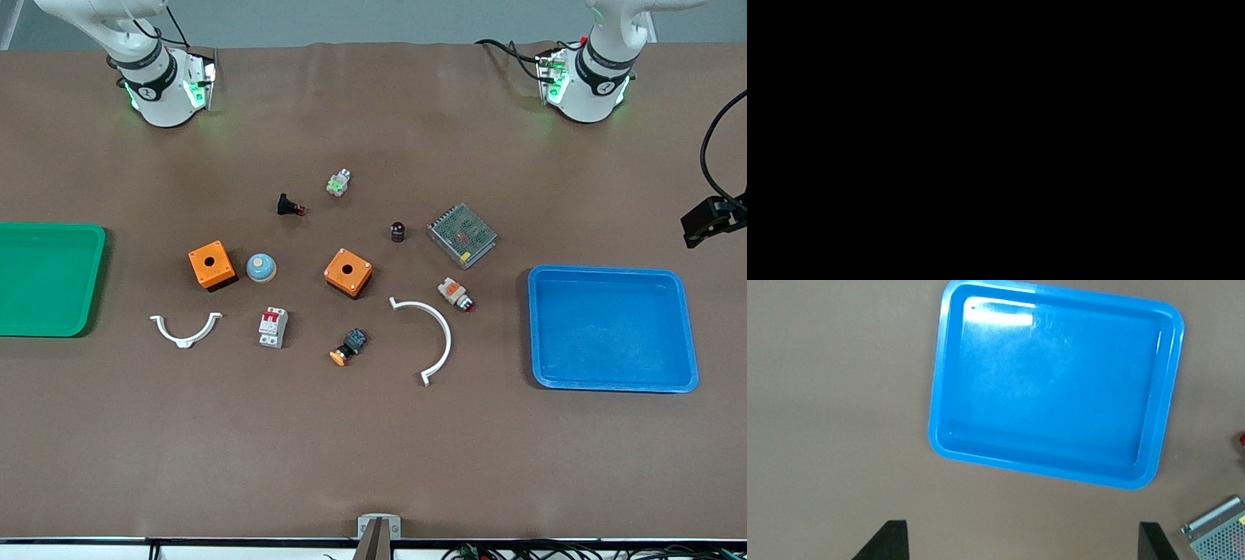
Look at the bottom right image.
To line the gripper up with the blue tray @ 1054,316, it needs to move 2.0 centimeters to the right.
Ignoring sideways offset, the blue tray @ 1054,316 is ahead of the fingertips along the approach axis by 40.9 centimeters.
